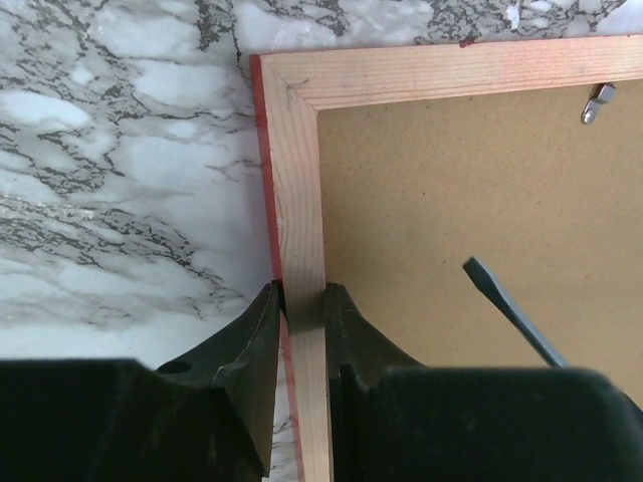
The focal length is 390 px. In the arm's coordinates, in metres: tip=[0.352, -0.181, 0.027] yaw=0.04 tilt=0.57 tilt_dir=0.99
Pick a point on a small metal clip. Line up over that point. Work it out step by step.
Small metal clip: pixel (606, 92)
Going straight down, the gripper lands at: (301, 285)
Error right in the image ~ 0.127 m
Error up in the image ~ 0.069 m
Image right, in the arm's axes = (cos(yaw), sin(yaw)) = (cos(0.04), sin(0.04)) = (0.999, 0.040)
Image up, in the arm's axes = (-sin(yaw), cos(yaw)) = (-0.040, 0.999)
Move = error right * image right + error up * image up = 0.127 * (0.999, 0.040) + 0.069 * (-0.040, 0.999) = (0.124, 0.074) m
Goal = tip + move = (0.352, -0.181) + (0.124, 0.074) = (0.476, -0.107) m
Distance to move = sqrt(0.124**2 + 0.074**2) = 0.144 m
Lined up before moving (within 0.02 m)? 0.144 >= 0.02, so no
